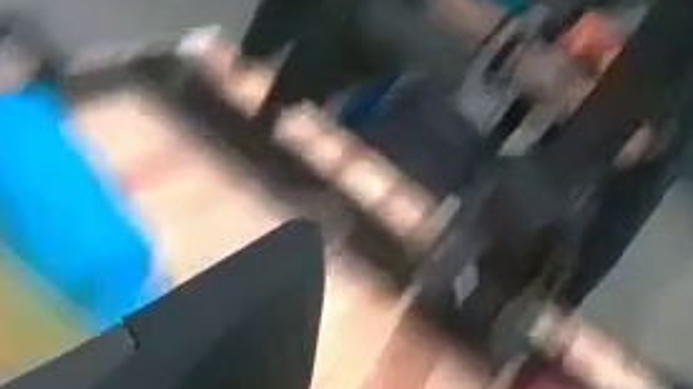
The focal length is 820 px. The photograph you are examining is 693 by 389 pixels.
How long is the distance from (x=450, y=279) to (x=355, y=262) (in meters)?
0.09

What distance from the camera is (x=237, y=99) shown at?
83.5cm

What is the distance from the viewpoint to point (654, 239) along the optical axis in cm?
390.2

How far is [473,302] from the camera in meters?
0.73

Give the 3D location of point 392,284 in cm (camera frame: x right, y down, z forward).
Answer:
(4.4, 8.0, 74.4)

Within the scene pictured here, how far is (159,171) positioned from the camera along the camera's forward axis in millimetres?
680

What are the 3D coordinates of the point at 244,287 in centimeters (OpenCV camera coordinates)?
(-1.0, 0.9, 8.6)

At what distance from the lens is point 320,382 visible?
23.36 inches

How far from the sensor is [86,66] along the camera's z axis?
0.70 m

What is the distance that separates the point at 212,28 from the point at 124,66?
2389mm

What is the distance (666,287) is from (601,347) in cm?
299.1

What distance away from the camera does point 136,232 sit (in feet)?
1.62

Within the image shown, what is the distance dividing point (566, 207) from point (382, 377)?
19.8 cm

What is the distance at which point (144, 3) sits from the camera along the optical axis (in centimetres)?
293.1

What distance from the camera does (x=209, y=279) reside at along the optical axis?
88 mm

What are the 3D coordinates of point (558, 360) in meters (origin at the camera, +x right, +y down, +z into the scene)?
(0.202, 0.157, 0.767)

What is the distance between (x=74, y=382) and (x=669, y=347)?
3.40m
